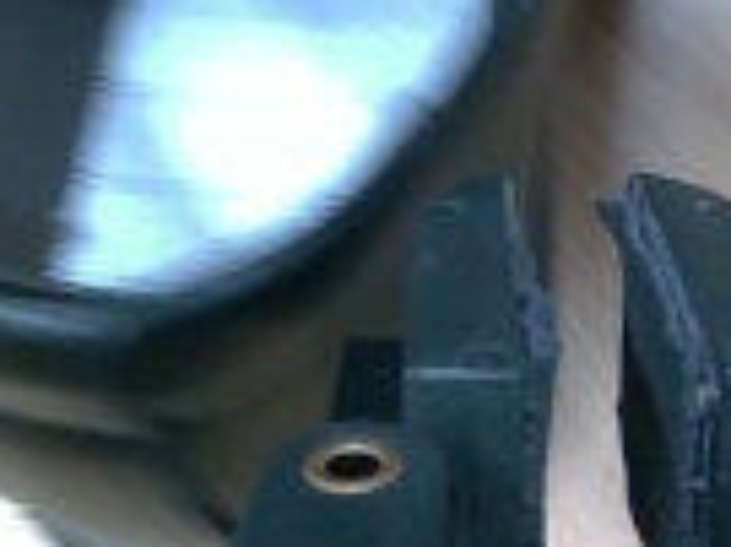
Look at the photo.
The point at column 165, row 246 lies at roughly 20.7 centimeters from the camera.
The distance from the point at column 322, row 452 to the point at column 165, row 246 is 13.9 centimeters.
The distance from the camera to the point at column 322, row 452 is 7.2 centimeters.
